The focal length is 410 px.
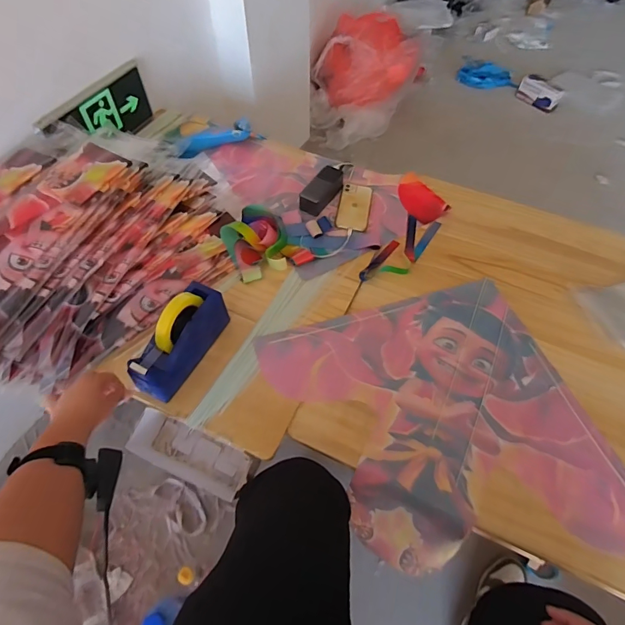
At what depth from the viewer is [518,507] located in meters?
0.67

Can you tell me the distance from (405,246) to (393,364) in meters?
0.31

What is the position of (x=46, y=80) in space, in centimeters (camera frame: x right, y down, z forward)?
(-61.2, -53.3, 94.8)

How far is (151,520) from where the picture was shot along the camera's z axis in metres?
1.07

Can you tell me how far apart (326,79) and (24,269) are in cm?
166.0

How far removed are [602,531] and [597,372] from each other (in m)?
0.32

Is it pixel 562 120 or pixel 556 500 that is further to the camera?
pixel 562 120

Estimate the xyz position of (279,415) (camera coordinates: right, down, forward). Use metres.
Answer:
(-0.058, 0.183, 0.729)

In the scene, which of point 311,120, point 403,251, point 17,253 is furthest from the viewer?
point 311,120

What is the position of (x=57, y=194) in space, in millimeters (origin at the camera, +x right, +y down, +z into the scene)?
(-497, -229, 805)

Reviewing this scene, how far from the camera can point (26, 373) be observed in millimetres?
729

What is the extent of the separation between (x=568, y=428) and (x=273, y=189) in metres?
0.82

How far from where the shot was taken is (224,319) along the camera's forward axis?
799 millimetres

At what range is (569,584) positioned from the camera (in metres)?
1.05

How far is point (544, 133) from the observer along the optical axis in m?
2.25

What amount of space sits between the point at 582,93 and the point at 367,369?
225.0 centimetres

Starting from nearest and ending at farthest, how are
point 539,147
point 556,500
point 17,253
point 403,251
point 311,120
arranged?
1. point 556,500
2. point 17,253
3. point 403,251
4. point 311,120
5. point 539,147

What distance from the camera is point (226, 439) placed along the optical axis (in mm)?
698

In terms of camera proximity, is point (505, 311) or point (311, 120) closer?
point (505, 311)

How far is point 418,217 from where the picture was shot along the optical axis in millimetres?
1008

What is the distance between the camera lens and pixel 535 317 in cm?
92.5

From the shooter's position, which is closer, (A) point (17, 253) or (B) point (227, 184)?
(A) point (17, 253)

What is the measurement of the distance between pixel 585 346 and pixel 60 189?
110.8 cm
